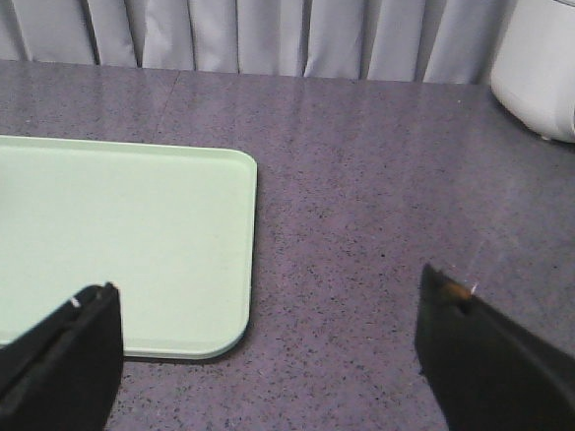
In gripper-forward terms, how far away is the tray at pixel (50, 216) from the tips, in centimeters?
29.8

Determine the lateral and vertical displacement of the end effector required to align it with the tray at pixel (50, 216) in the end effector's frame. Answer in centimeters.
left by 18.9; down by 11.0

